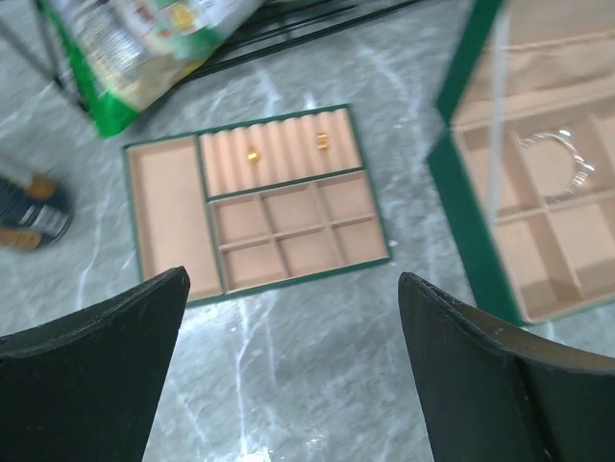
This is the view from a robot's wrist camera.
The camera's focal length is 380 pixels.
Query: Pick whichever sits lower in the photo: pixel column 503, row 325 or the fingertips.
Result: Pixel column 503, row 325.
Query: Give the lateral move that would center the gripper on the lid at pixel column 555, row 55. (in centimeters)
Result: Right by 20.4cm.
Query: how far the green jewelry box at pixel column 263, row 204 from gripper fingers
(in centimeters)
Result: 20.7cm.
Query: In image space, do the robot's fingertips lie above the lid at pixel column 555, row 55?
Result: No.
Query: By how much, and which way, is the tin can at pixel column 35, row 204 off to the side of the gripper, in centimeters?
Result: Left by 21.0cm.
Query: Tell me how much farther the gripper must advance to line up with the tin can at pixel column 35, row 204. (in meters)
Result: 0.121m.
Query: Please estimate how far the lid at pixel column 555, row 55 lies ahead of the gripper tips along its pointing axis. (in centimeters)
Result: 22.2cm.
